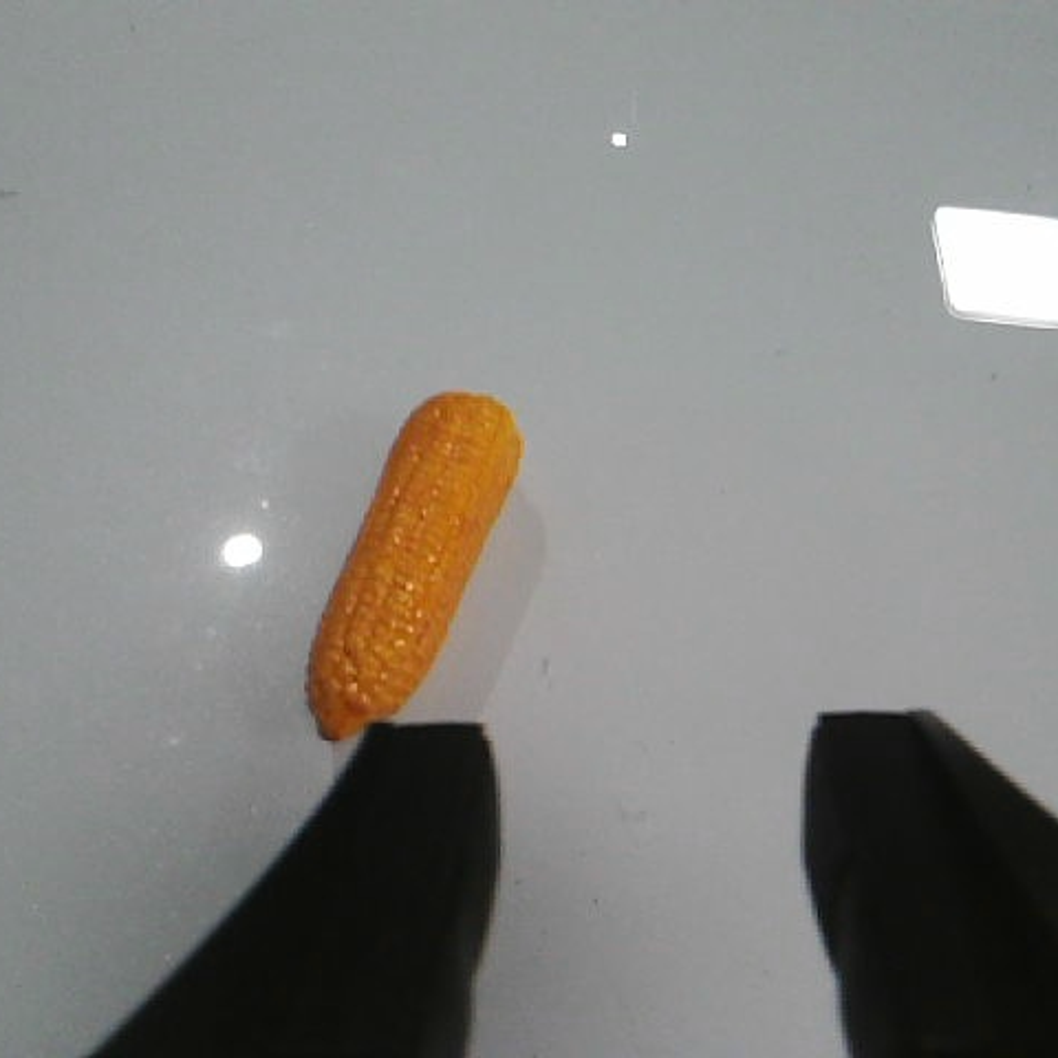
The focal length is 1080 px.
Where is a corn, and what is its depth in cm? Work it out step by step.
Pixel: (450, 468)
Edge pixels: (334, 737), (482, 396)
Apparent size = √((482 − 334)² + (737 − 396)²) = 372 px
Real size ≈ 12.9 cm
Distance = focal length × real size / apparent size = 1080 × 12.9 / 372 = 37.5 cm
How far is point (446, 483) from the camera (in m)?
0.368
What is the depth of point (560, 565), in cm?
40.9
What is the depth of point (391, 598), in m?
0.346
